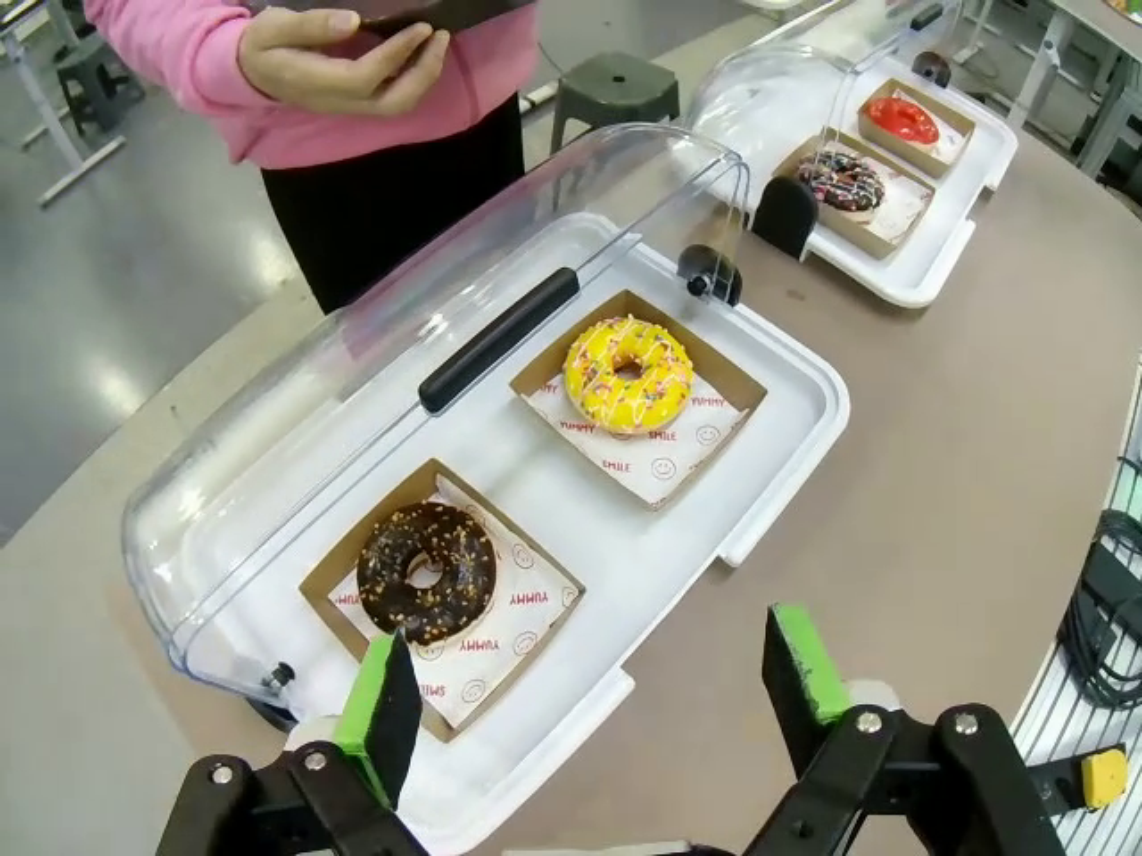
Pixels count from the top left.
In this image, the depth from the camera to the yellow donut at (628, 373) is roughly 19.0 inches.
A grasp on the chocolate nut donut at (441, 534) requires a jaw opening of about 3.7 inches.
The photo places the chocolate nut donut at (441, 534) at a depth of 15.9 inches.
